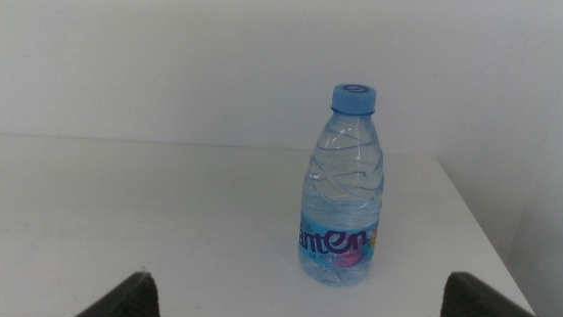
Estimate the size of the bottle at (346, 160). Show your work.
Actual size ≈ 16.7 cm
Opposite edges: (332, 285), (355, 85)
Size in the image = √((355 - 332)² + (285 - 85)²) = 201 px
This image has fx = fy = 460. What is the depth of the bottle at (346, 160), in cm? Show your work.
Distance from the camera = focal length · actual size / size in the image = 460 · 16.7 / 201 = 38.2 cm
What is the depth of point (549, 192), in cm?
61.4
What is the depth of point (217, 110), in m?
0.63
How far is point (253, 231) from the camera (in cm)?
47.3
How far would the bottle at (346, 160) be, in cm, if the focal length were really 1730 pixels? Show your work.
Distance from the camera = focal length · actual size / size in the image = 1730 · 16.7 / 201 = 143.7 cm
